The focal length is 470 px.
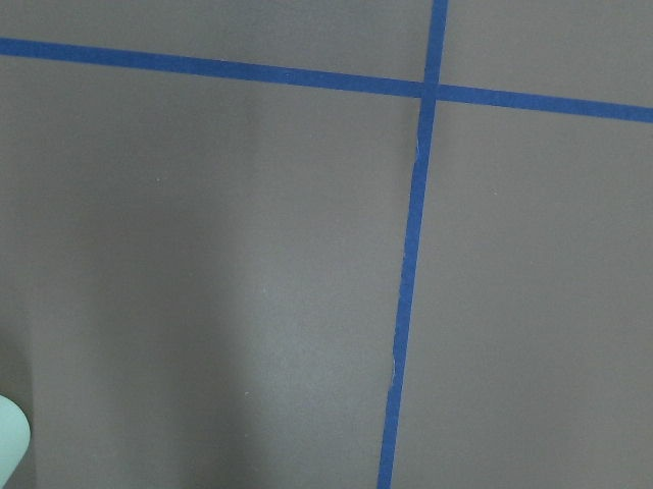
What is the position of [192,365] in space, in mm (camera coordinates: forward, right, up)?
(320, -91, -83)

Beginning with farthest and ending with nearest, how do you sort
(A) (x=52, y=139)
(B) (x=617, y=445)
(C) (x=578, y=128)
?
1. (B) (x=617, y=445)
2. (C) (x=578, y=128)
3. (A) (x=52, y=139)

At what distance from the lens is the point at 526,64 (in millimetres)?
309

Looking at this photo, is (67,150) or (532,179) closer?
(67,150)

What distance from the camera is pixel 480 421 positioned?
34.3 centimetres

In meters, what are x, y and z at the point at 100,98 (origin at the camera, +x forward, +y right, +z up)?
(0.292, -0.140, 0.090)

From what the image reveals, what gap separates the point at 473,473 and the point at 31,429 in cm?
31.3

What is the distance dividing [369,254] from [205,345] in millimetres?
128

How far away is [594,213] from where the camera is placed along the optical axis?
0.327m

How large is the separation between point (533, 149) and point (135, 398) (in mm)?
318

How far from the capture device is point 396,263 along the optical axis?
1.054 feet

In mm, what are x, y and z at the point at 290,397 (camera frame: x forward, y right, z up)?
(329, -26, -109)

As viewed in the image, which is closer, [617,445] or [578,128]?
[578,128]

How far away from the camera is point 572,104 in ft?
1.032

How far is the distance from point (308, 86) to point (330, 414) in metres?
0.224

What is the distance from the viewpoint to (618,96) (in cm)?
31.7

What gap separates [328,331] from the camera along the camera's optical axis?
0.324m

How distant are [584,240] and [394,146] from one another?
5.93 inches

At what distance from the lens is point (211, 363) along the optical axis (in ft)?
1.053

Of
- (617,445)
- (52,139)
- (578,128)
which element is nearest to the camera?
(52,139)

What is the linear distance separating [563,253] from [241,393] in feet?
0.804

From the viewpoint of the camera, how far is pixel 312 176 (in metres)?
0.309
